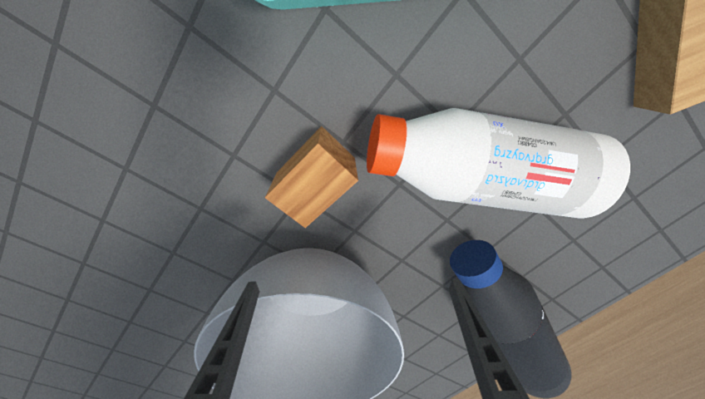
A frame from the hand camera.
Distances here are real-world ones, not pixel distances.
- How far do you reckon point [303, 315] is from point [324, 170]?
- 0.150 meters.
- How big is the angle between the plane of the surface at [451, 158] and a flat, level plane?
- 28°.
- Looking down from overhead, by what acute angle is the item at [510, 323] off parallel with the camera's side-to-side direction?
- 56°.
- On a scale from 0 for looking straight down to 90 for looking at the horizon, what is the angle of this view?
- 30°.
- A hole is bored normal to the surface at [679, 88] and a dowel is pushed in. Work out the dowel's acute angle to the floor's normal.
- 1°.
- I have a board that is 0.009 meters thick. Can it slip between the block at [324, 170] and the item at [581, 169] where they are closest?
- No.
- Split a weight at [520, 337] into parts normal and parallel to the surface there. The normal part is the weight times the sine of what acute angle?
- 89°.
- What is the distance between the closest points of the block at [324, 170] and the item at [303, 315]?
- 0.019 meters.
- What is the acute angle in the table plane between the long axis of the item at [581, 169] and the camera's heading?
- 75°.
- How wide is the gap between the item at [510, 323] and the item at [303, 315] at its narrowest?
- 0.048 meters.
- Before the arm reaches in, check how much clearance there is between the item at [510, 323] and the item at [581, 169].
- 0.031 meters.
